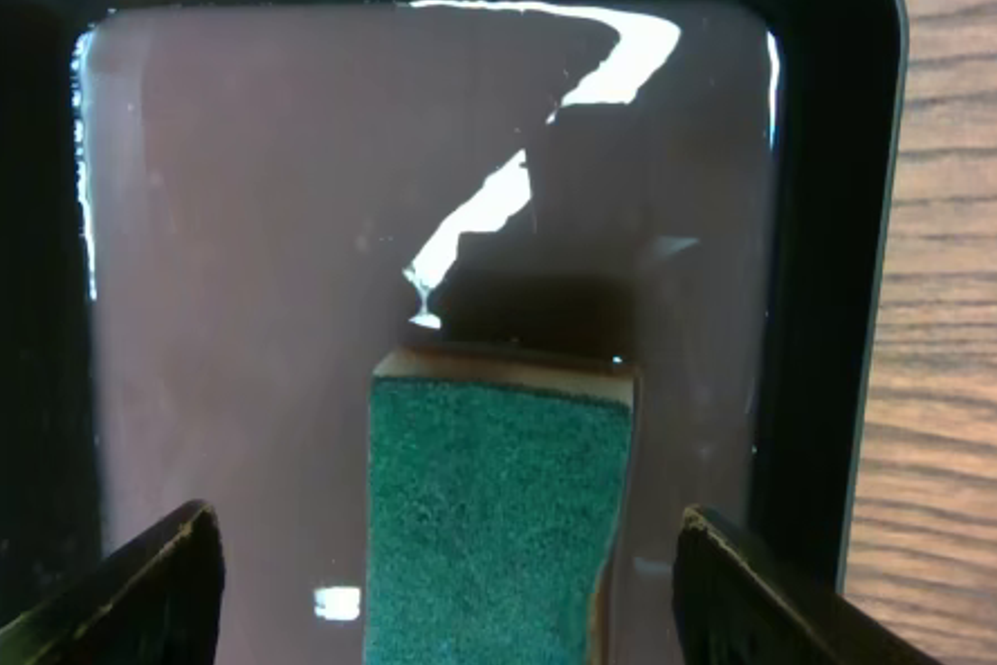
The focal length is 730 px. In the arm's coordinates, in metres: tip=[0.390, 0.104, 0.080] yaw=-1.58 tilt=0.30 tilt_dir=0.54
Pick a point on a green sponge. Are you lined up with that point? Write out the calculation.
Green sponge: pixel (499, 434)
Spot straight below the gripper: (490, 398)
Offset right in the picture ≈ 0.002 m
Offset up in the picture ≈ -0.008 m
Picture right, in the arm's axes = (cos(yaw), sin(yaw)) = (cos(-1.58), sin(-1.58)) = (-0.009, -1.000)
Picture up, in the arm's axes = (-sin(yaw), cos(yaw)) = (1.000, -0.009)
Move = offset right · picture right + offset up · picture up = 0.002 · (-0.009, -1.000) + (-0.008) · (1.000, -0.009) = (-0.008, -0.002) m
Goal = tip + move = (0.390, 0.104) + (-0.008, -0.002) = (0.382, 0.102) m
Distance to move = √((-0.008)² + (-0.002)²) = 0.008 m
Lined up (within 0.02 m)? 0.008 < 0.02, so yes
